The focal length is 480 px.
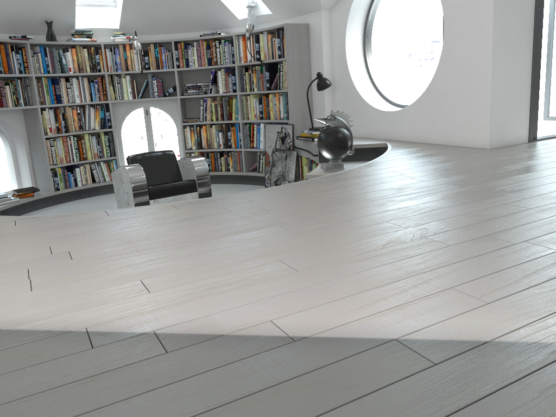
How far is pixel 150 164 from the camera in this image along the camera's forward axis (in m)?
5.17

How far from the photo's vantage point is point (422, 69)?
23.1 m

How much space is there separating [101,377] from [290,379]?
16.9 inches

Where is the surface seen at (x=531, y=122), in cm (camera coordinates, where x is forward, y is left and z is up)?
(427, -225, 63)

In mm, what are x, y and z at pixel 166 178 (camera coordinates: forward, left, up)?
(5192, 1204, 169)

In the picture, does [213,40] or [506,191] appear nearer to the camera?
[506,191]

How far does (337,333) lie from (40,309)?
0.91 m

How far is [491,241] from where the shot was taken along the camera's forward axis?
181 cm

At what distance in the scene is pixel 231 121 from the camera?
6712mm

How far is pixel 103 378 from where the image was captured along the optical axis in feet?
3.54

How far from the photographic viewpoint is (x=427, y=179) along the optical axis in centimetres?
298

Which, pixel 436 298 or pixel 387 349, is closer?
pixel 387 349

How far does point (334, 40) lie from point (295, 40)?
471 mm

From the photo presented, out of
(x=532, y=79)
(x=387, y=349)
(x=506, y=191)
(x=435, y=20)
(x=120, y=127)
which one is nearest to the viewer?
(x=387, y=349)

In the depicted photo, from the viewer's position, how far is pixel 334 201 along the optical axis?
2574mm

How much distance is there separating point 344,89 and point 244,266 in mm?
4360

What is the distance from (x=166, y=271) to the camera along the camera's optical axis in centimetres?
171

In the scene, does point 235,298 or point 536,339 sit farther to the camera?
point 235,298

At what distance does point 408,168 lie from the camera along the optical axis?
135 inches

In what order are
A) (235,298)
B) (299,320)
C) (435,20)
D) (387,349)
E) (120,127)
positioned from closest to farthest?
(387,349) → (299,320) → (235,298) → (120,127) → (435,20)

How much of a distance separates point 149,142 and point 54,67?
1693 mm

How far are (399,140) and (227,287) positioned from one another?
3854 mm

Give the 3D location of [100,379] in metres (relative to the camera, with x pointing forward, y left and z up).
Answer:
(1.08, 0.40, -0.41)
